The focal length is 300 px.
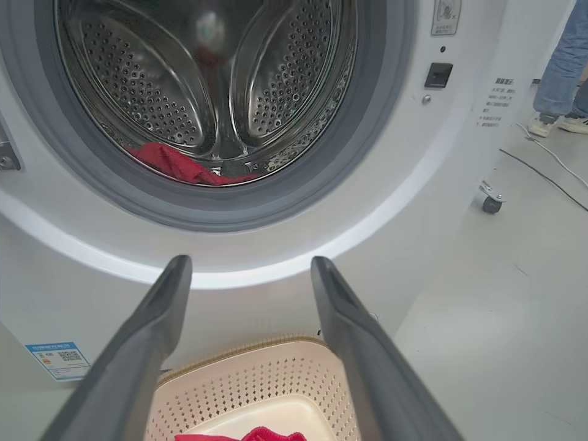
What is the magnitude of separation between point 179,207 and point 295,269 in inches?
6.21

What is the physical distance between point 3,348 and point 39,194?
41.5 centimetres

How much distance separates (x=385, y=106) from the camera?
282 mm

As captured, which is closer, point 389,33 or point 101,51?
point 389,33

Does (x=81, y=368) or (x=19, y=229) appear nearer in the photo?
(x=19, y=229)

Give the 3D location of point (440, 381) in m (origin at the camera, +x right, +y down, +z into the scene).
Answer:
(0.244, 0.270, 0.527)

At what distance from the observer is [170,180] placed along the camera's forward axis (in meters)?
0.327

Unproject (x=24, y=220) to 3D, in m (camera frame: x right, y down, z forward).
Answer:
(-0.255, 0.000, 0.251)

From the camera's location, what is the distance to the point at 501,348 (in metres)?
0.600

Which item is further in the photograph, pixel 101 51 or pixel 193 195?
pixel 101 51

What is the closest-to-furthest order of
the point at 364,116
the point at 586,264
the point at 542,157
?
1. the point at 364,116
2. the point at 586,264
3. the point at 542,157

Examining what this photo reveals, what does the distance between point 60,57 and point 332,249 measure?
12.88 inches

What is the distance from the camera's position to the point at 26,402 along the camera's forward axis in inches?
15.68

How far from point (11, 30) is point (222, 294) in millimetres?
316

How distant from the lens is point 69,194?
0.858 ft

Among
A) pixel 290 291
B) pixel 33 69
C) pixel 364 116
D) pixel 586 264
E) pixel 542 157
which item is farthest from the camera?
pixel 542 157

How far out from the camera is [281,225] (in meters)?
0.345

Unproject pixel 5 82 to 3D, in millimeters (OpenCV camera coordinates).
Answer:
(-218, -105, 194)

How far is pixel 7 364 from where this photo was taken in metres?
0.435

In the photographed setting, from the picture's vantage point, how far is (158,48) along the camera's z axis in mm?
490

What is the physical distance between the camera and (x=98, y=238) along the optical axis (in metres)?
0.297

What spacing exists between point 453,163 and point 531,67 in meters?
0.102

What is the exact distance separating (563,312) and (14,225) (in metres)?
0.974
